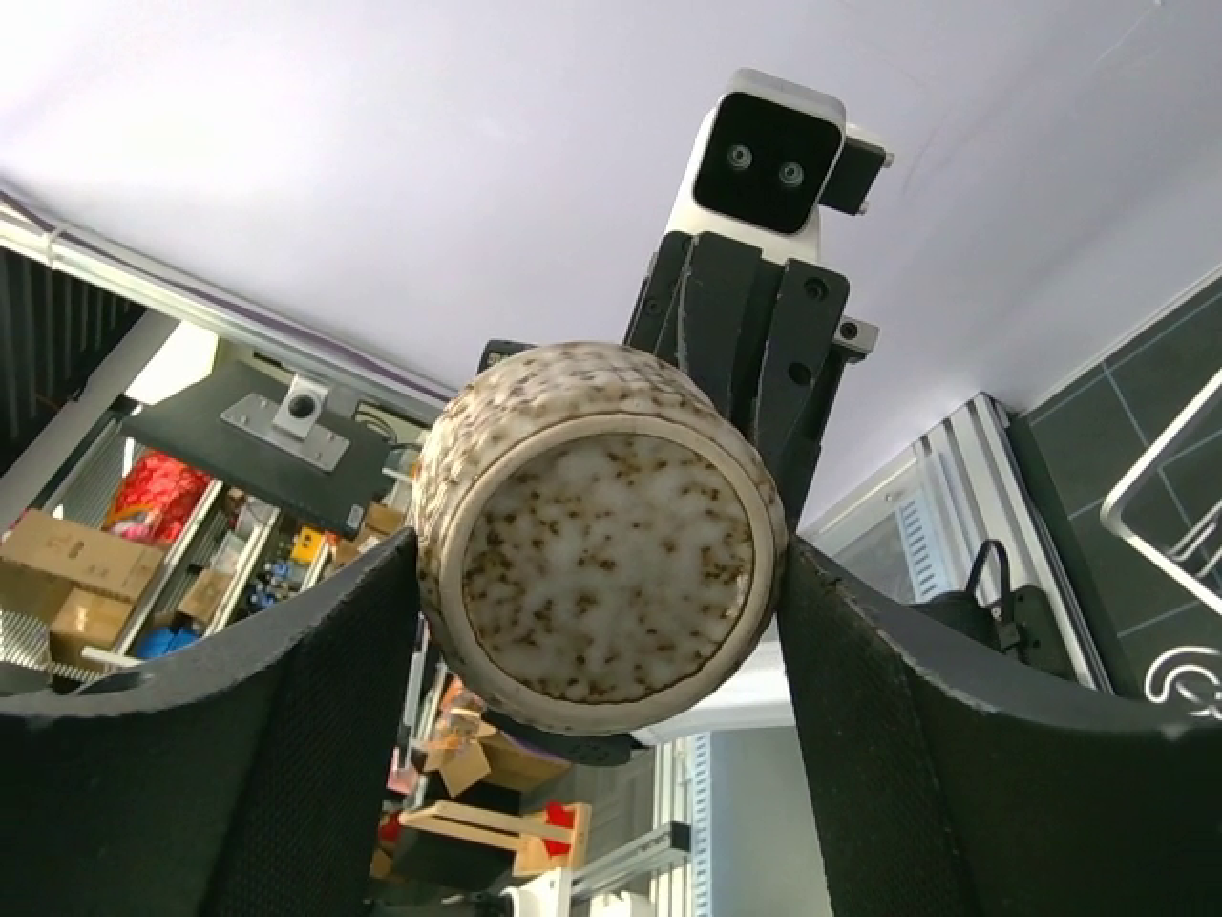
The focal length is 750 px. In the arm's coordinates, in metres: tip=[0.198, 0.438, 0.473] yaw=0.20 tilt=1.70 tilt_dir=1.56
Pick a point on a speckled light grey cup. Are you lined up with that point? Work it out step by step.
Speckled light grey cup: at (596, 520)
Where the gripper would land if it went straight down: (599, 548)
Offset right in the image ≈ 0.017 m
Offset up in the image ≈ -0.015 m (measured parallel to the ground, though from here the point appears above the landing spot)
Image right, in the arm's axes = (cos(yaw), sin(yaw)) = (cos(0.20), sin(0.20)) = (0.980, 0.199)
Image up, in the arm's axes = (-sin(yaw), cos(yaw)) = (-0.199, 0.980)
Move = offset right * image right + offset up * image up = 0.017 * (0.980, 0.199) + (-0.015) * (-0.199, 0.980) = (0.020, -0.011) m
Target = tip + move = (0.198, 0.438) + (0.020, -0.011) = (0.218, 0.427) m
Distance to move = sqrt(0.020^2 + (-0.011)^2) = 0.023 m
Lined up (within 0.02 m)? 0.023 >= 0.02, so no
